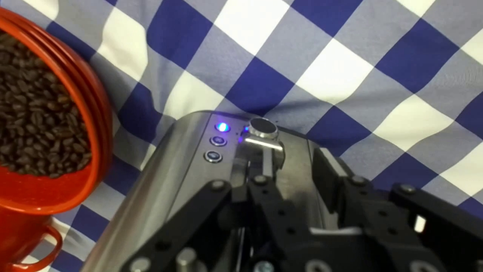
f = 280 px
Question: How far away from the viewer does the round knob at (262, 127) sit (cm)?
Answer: 19.0 centimeters

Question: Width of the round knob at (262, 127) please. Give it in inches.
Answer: 0.8 inches

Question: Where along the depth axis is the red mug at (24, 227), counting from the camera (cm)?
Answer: 29.5 centimeters

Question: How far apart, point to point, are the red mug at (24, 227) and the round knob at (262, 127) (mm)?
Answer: 287 millimeters

